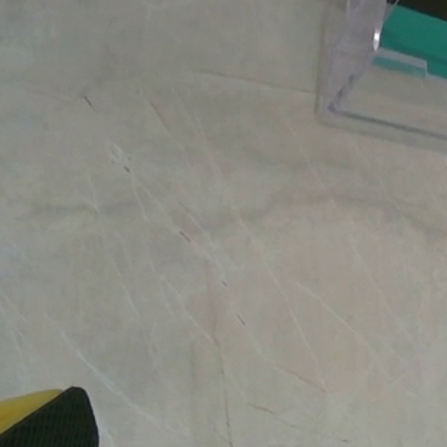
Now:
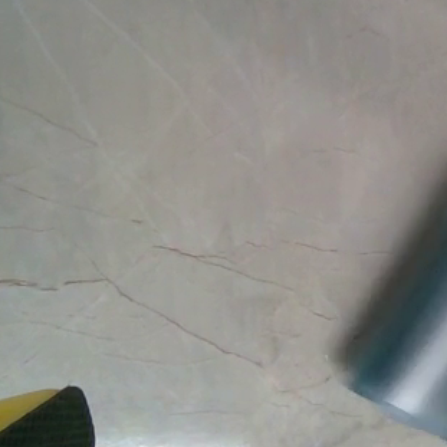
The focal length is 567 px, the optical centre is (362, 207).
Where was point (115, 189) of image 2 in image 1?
[334, 419]
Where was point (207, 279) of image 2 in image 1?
out of view
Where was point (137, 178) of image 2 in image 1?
[347, 412]
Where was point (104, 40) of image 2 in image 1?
[333, 327]
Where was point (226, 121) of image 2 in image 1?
[400, 370]
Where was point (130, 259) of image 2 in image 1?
out of view
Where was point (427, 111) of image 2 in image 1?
out of view
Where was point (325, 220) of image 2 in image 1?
out of view
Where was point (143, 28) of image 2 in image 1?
[354, 316]
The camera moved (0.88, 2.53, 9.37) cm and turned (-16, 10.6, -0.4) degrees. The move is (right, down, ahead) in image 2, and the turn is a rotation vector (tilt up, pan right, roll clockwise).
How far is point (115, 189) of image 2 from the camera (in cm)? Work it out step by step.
Match in image 1: (334, 419)
Lens distortion: small
Corrected for the turn = (334, 419) rotated by (16, -10.6, 0.4) degrees = (230, 254)
Shift in x = 230 − 115 = 115 px
Pixels from centre = 230 − 362 = -132 px
Depth = (focal length × move right − pixels from centre × move ahead) ÷ shift = (567 × 0.88 − (-132) × 9.37) ÷ 115 = (498.96 − (-1236.84)) ÷ 115 = 1735.8 ÷ 115 = 15.1 cm
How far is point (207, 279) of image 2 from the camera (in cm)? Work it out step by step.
Match in image 1: out of view, so can't triangulate
Depth by eye ≈ 16.9 cm
